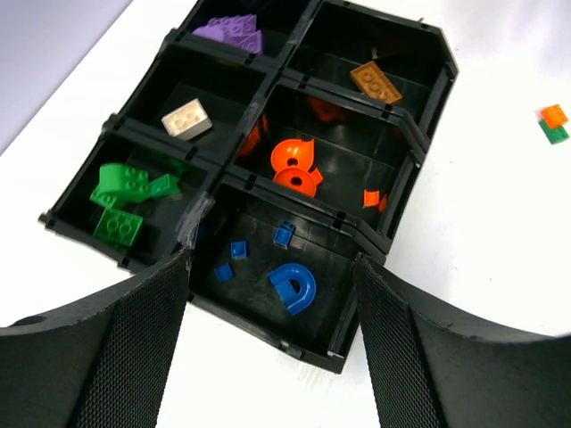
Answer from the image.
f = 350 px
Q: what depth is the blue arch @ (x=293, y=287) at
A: About 35.7 centimetres.
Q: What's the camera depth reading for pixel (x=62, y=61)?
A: About 46.1 centimetres.
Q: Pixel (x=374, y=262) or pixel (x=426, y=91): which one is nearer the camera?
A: Pixel (x=374, y=262).
